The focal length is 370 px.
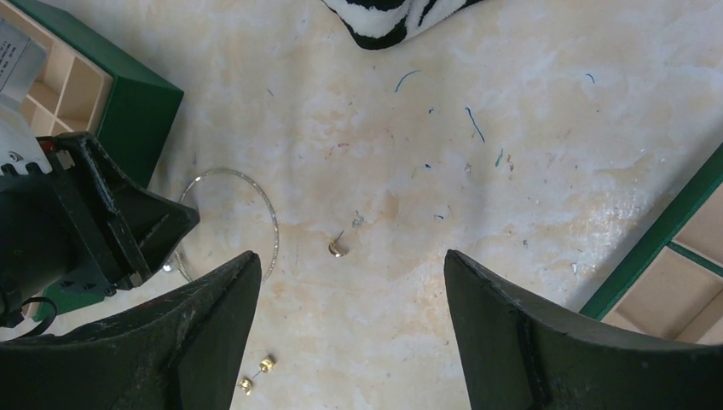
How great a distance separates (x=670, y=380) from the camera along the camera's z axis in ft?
0.153

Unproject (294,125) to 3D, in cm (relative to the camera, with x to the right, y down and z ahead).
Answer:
(-5.0, -6.1, 27.4)

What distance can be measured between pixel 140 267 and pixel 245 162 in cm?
10.7

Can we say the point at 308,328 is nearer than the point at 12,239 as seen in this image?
No

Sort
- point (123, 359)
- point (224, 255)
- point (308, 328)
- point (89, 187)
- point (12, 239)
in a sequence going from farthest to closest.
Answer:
point (224, 255)
point (308, 328)
point (89, 187)
point (12, 239)
point (123, 359)

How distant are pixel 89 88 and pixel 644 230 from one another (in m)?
0.434

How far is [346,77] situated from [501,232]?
0.147 meters

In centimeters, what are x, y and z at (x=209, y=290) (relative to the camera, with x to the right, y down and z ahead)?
(-4.1, 2.2, 9.8)

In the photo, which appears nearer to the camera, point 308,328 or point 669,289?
point 669,289

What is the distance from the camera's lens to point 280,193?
0.283m

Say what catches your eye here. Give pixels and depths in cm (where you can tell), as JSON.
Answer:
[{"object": "gold stud", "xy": [335, 248], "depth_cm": 26.9}, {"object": "hoop", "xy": [274, 223]}]

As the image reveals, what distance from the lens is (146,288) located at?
13.55 inches

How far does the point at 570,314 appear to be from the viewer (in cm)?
8.6

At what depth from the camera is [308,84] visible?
267mm

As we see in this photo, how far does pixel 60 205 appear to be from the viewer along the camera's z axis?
0.634 feet

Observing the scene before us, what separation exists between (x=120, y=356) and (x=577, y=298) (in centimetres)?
23.1

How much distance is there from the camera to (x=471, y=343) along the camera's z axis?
0.376ft

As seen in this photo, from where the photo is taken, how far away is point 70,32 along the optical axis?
29.3 cm
